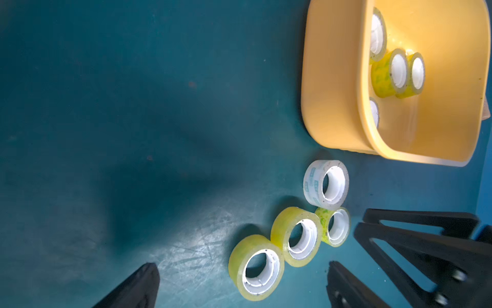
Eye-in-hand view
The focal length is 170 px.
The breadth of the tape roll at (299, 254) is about 4.9 centimetres.
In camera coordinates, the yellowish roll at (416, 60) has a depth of 20.8 centimetres.
